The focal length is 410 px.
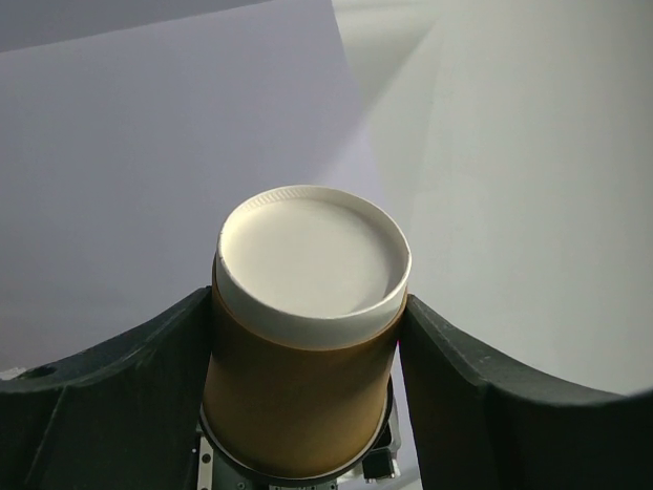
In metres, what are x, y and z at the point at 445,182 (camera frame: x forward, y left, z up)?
(0.880, -0.254, 0.134)

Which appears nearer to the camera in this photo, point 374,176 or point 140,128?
point 140,128

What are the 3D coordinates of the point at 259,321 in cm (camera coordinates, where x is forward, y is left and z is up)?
(11.7, 1.9, -2.2)

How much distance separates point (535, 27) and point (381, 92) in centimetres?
39.0

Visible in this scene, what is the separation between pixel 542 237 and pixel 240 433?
938mm

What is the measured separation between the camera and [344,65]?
79.8 cm

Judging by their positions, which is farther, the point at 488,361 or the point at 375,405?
the point at 375,405

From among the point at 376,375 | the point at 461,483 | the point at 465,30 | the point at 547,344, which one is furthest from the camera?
the point at 547,344

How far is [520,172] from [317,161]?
0.46 m

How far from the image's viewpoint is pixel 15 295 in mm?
675

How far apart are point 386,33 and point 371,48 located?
49 mm

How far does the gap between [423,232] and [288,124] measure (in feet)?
1.17

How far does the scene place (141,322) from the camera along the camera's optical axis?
0.71 m

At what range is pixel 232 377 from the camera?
13.6cm

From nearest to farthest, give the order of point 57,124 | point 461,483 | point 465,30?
point 461,483, point 57,124, point 465,30

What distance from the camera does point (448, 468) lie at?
0.08 metres

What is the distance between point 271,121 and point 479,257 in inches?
20.68

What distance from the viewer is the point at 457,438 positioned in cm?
7.8

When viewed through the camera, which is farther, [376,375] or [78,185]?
[78,185]

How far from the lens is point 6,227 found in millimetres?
676

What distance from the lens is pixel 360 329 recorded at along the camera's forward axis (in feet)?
0.39

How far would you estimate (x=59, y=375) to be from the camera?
0.07 meters

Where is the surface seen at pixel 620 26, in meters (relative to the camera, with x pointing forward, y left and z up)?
(0.941, -0.673, 0.499)
